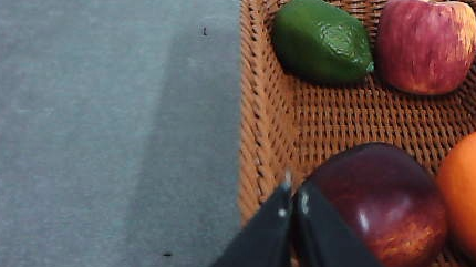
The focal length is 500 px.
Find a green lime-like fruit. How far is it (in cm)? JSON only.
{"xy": [321, 42], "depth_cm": 35.3}
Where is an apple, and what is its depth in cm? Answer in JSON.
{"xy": [426, 39], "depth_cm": 33.7}
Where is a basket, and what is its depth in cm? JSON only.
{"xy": [297, 122], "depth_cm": 34.0}
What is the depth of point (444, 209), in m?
0.217
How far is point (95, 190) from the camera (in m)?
0.291
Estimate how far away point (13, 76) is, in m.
0.382
